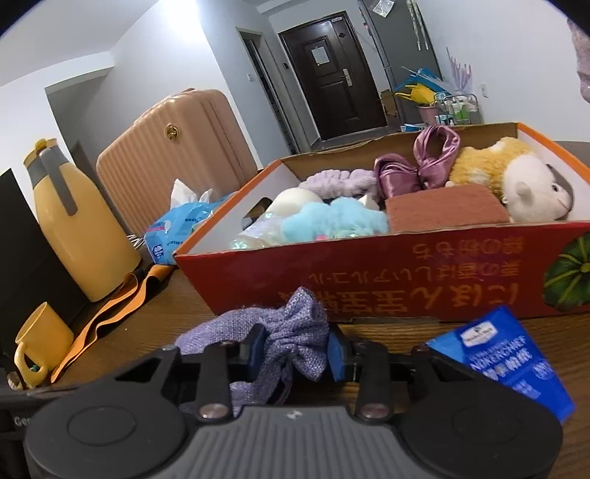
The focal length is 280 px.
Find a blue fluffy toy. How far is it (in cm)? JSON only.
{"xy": [343, 218], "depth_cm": 20.5}
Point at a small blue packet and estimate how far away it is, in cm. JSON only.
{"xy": [494, 345], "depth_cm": 9.9}
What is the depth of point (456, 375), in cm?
7.0
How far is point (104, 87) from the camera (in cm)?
227.5
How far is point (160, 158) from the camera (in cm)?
39.7
